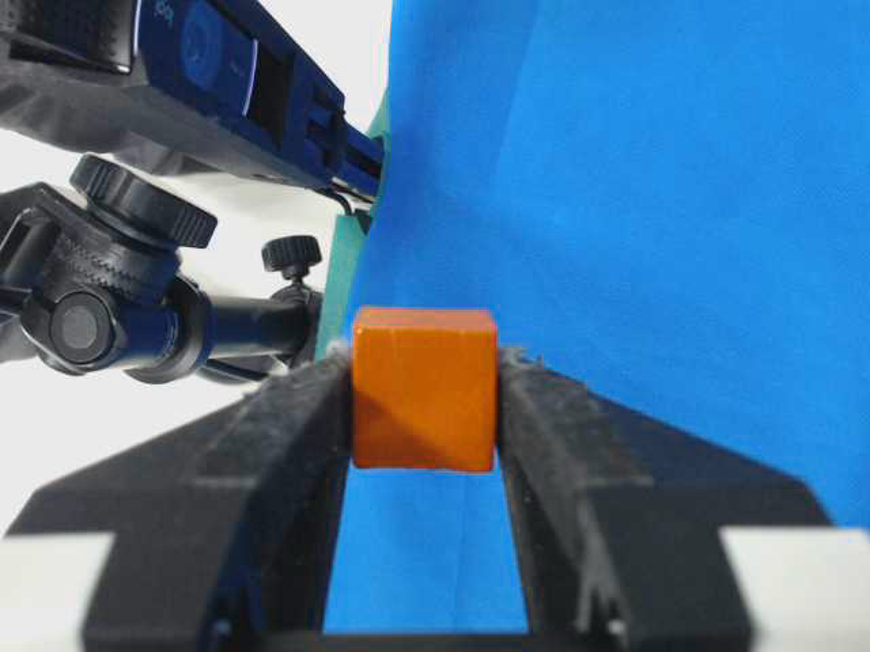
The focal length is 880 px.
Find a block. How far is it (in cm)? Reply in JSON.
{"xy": [423, 386], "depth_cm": 14.2}
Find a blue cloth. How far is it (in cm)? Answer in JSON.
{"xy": [653, 205], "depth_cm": 36.3}
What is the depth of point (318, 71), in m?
0.238
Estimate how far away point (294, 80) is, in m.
0.222
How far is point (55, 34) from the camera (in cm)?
14.4
